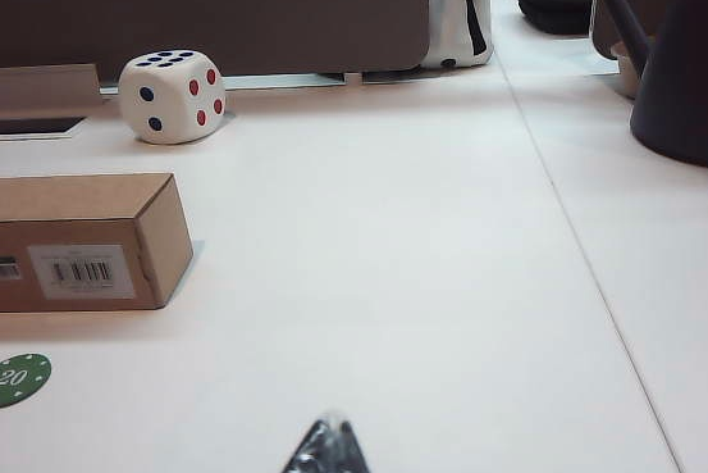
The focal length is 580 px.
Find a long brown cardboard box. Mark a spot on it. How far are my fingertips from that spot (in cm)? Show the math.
Where the fingertips would meet: at (331, 422), depth ≈ 9.6 cm
Long brown cardboard box: at (73, 240), depth ≈ 35.3 cm
Forward = object depth − fingertip depth = 35.3 − 9.6 = 25.7 cm
Right of the fingertips ≈ -17.9 cm
Down from the fingertips ≈ -1.0 cm
Distance = √(forward² + right² + down²) = √(25.7² + (-17.9)² + (-1.0)²) = 31.3 cm
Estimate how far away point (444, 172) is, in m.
0.529
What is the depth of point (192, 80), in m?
0.600
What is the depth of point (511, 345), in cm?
33.0
